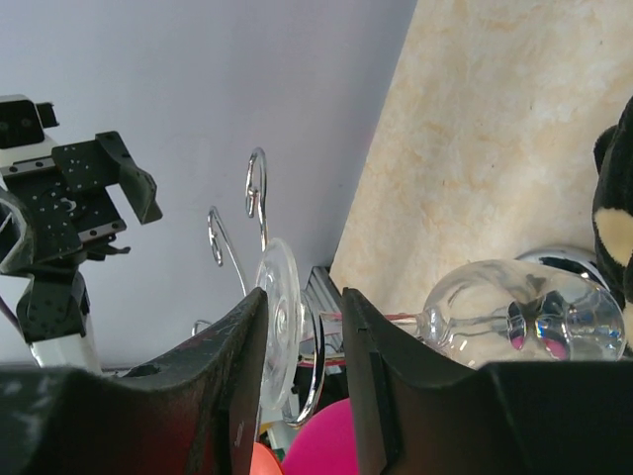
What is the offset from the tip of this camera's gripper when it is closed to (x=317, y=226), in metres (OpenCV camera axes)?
(0.007, -0.052, 0.696)

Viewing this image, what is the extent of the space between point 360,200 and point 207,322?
1.485 feet

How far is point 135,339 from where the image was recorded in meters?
0.851

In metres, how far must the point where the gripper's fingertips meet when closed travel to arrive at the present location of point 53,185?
0.319

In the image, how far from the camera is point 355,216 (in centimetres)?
75.8

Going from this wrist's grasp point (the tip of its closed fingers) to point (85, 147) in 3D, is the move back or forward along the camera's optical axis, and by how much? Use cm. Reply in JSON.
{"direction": "forward", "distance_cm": 21.6}

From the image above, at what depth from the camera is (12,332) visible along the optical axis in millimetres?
737

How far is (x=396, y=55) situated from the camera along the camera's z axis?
27.16 inches

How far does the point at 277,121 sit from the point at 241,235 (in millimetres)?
242

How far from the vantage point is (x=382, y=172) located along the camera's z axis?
2.231ft

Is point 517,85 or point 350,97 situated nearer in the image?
point 517,85

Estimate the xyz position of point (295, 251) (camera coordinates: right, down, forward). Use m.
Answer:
(-0.047, 0.025, 0.865)

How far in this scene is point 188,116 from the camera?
2.077 feet

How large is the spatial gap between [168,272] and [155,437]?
2.590ft

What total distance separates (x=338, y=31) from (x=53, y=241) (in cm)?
53.4

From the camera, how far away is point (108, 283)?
750 millimetres

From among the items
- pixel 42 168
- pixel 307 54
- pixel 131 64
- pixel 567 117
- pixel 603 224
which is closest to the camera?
pixel 603 224

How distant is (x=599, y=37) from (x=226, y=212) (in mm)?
606

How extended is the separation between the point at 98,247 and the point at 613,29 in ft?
1.710

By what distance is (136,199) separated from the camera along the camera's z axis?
345 millimetres

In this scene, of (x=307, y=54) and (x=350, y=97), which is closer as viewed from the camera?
(x=307, y=54)

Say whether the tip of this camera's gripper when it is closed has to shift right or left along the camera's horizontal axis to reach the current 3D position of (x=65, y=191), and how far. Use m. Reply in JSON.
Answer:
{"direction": "left", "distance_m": 0.226}

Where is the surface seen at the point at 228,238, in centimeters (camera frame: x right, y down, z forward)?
(-17.5, -0.3, 77.7)

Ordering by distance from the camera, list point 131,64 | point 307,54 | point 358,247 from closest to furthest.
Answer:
1. point 131,64
2. point 307,54
3. point 358,247

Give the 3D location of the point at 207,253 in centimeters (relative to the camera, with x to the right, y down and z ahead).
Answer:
(-22.3, 2.7, 79.0)

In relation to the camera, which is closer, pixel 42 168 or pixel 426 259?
pixel 42 168

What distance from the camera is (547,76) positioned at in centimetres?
40.7
